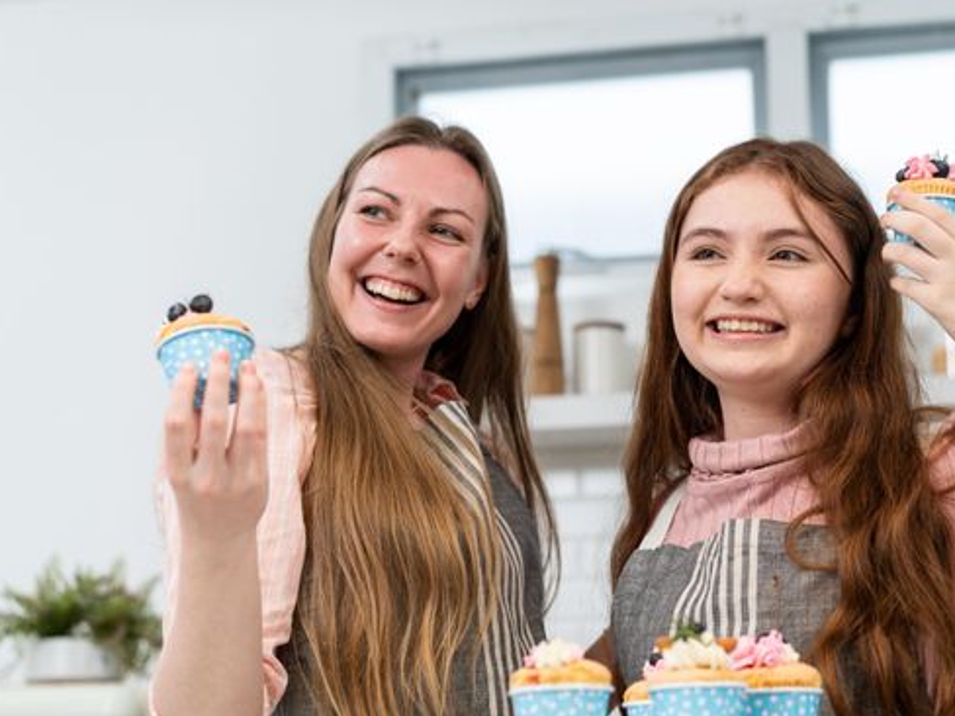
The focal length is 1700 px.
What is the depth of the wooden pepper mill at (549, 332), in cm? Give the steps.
Edges: (542, 254), (549, 395)
Real size: about 36.9 cm
Size in the image = sqrt((549 - 542)^2 + (395 - 254)^2) = 141 px
Depth = focal length * real size / size in the image = 1700 * 36.9 / 141 = 444.9 cm
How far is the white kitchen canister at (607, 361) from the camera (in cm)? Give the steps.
Edges: (602, 318), (602, 394)
Real size: about 19.6 cm
Size in the image = 394 - 318 = 76 px
Depth = focal length * real size / size in the image = 1700 * 19.6 / 76 = 438.4 cm
